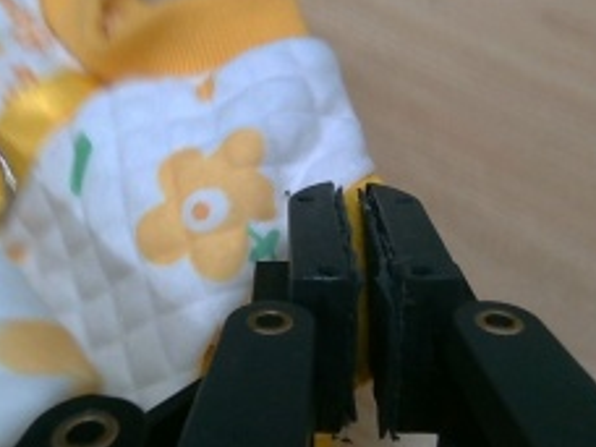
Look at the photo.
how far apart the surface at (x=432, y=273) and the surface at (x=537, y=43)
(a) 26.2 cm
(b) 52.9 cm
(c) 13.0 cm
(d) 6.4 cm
(c)

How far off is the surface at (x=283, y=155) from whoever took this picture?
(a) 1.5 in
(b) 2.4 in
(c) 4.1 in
(c)

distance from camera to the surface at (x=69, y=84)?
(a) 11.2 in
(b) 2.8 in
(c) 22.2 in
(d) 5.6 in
(d)

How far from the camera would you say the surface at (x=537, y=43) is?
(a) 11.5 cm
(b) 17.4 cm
(b)

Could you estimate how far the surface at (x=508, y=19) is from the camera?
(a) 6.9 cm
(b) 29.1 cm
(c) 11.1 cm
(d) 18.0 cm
(d)

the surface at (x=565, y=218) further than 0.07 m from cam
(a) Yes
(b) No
(a)

